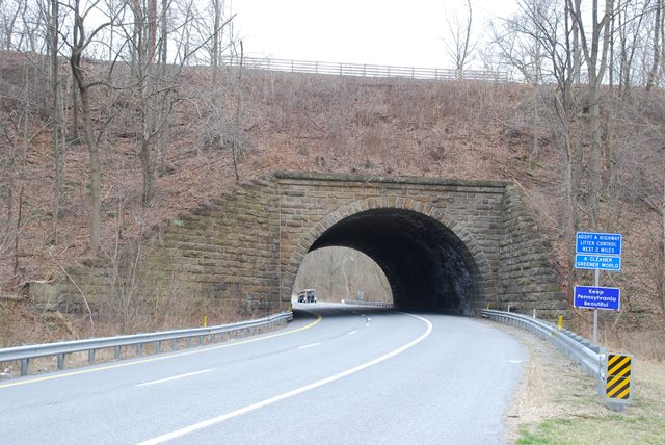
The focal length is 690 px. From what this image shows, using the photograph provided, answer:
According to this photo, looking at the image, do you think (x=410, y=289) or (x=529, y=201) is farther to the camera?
(x=410, y=289)

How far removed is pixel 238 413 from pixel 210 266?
1692 centimetres

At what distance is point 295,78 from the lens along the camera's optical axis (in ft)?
133

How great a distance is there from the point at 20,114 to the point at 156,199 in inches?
402

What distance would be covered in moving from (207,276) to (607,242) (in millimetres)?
14016

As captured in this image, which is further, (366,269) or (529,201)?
(366,269)

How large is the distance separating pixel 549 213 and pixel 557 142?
6.93m

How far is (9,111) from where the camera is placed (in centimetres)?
3356

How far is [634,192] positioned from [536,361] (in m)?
19.5

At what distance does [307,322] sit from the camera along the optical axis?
27.6m

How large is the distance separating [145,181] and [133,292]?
8.85 metres

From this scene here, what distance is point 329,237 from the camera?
1463 inches

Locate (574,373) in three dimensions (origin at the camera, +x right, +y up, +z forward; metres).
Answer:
(4.17, -2.61, 11.90)

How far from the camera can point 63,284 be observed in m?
19.8

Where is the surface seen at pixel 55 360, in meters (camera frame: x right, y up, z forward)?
(-5.30, -2.63, 13.17)

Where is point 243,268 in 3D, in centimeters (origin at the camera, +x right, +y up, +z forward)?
(-327, -170, 2533)

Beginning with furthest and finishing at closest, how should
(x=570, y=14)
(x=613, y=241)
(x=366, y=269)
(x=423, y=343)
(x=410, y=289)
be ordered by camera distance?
1. (x=366, y=269)
2. (x=410, y=289)
3. (x=570, y=14)
4. (x=423, y=343)
5. (x=613, y=241)

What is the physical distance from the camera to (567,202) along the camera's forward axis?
2630 cm

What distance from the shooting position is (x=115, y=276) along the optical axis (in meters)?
17.1

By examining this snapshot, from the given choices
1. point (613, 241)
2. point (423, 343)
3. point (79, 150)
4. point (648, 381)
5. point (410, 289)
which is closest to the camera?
point (648, 381)

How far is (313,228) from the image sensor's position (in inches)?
1088

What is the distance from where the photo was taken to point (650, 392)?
10.1 metres

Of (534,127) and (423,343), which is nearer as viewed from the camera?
(423,343)
